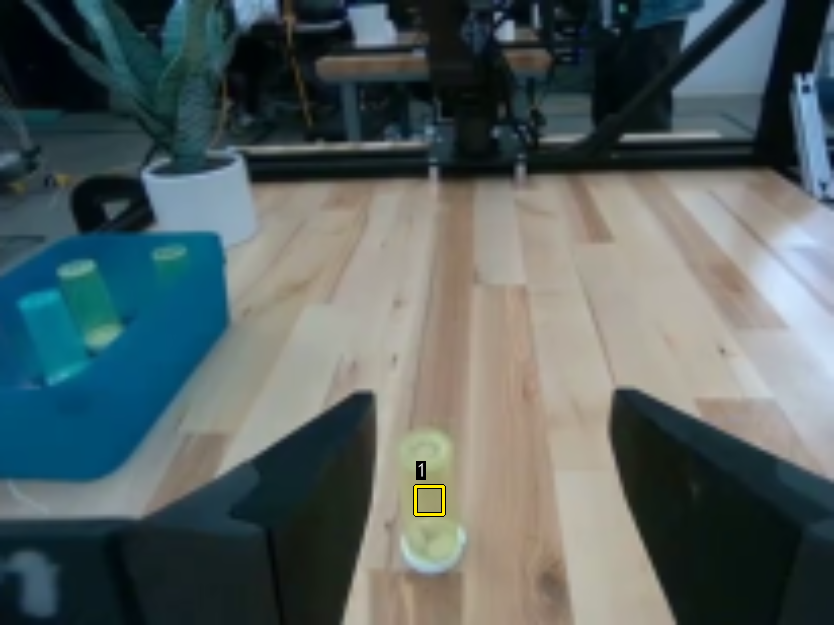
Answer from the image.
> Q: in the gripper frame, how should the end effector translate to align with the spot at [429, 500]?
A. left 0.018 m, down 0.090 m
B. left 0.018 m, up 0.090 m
A.
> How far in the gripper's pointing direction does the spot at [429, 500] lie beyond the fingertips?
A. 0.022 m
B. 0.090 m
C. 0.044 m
B.
